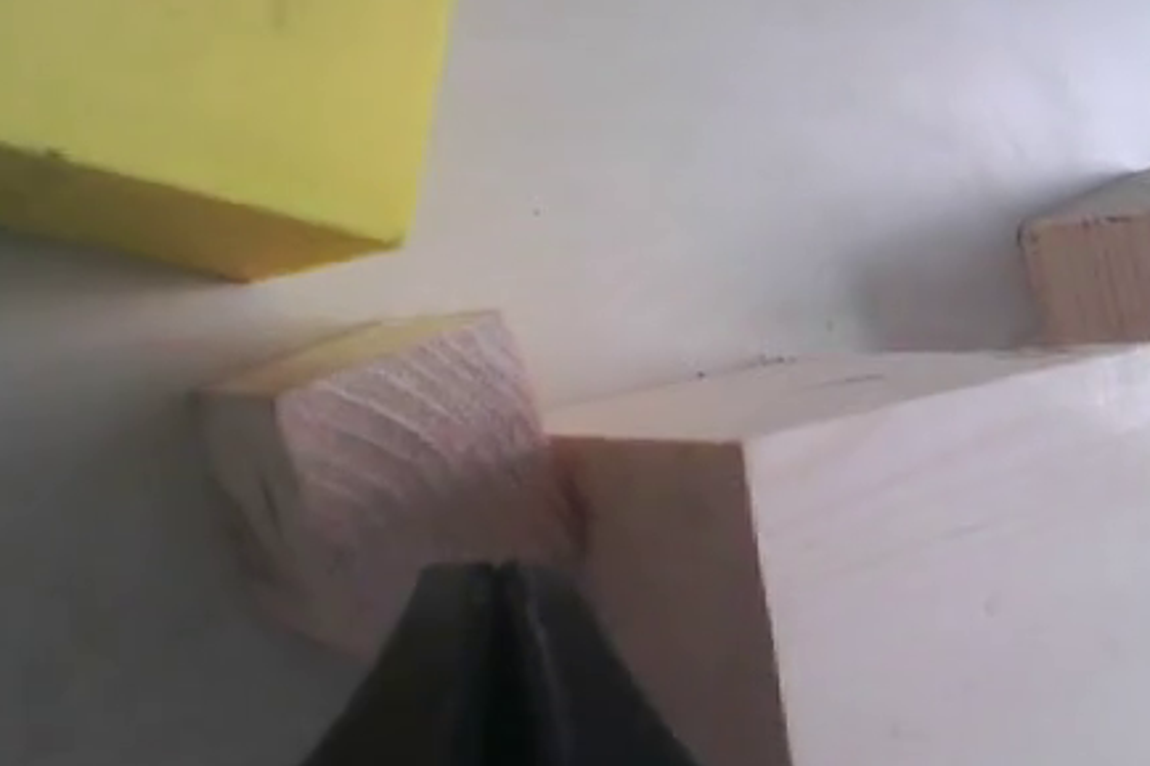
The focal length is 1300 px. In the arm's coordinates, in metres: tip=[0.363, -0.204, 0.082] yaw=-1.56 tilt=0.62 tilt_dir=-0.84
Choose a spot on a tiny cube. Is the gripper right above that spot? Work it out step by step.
Tiny cube: pixel (382, 467)
Spot straight below the gripper: (264, 558)
Offset right in the image: about 0.012 m
Offset up in the image: about 0.013 m
Image right, in the arm's axes = (cos(yaw), sin(yaw)) = (cos(-1.56), sin(-1.56)) = (0.011, -1.000)
Image up, in the arm's axes = (-sin(yaw), cos(yaw)) = (1.000, 0.011)
Move = offset right * image right + offset up * image up = 0.012 * (0.011, -1.000) + 0.013 * (1.000, 0.011) = (0.013, -0.012) m
New position = tip + move = (0.363, -0.204) + (0.013, -0.012) = (0.376, -0.216) m
Distance to move = sqrt(0.013^2 + (-0.012)^2) = 0.018 m
Lined up (within 0.02 m)? 0.018 < 0.02, so yes
